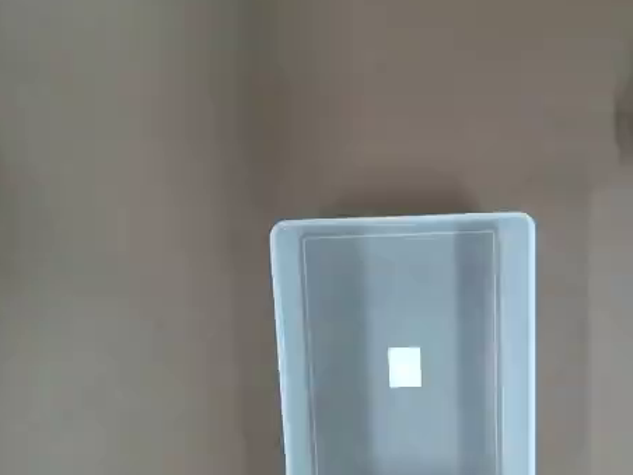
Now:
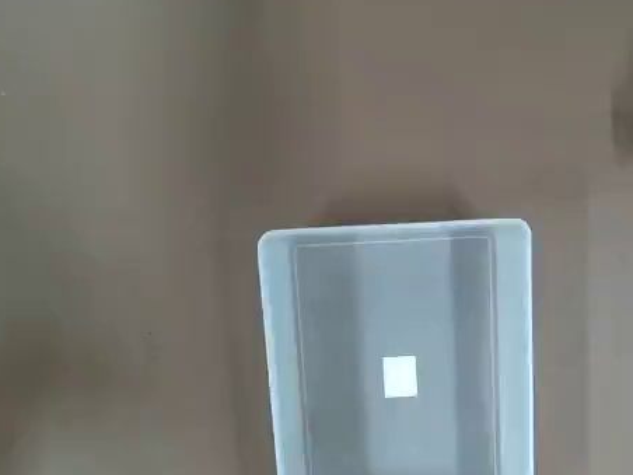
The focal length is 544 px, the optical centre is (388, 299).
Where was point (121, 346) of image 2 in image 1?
[132, 334]
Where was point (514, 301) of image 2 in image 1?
[517, 294]
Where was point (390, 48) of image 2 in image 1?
[399, 47]
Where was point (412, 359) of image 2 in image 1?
[417, 350]
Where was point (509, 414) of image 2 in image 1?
[510, 404]
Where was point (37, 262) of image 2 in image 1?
[52, 251]
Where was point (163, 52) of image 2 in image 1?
[178, 48]
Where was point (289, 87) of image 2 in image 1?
[300, 84]
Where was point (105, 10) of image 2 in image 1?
[123, 6]
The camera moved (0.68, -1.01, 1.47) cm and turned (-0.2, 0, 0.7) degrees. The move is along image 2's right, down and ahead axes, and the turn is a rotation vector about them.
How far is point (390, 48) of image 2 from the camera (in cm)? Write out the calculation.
Same point in image 1: (399, 47)
Lens distortion: small
With the camera's turn undone = (399, 47) rotated by (0.2, 0, -0.7) degrees = (396, 45)
Disparity in x = 396 - 390 = 6 px, too small to triangulate
Depth by eye ≈ 54.8 cm
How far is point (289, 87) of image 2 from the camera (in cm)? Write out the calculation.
Same point in image 1: (300, 84)
Lens distortion: small
With the camera's turn undone = (300, 84) rotated by (0.2, 0, -0.7) degrees = (297, 83)
Disparity in x = 297 - 289 = 8 px, too small to triangulate
Depth by eye ≈ 55.2 cm
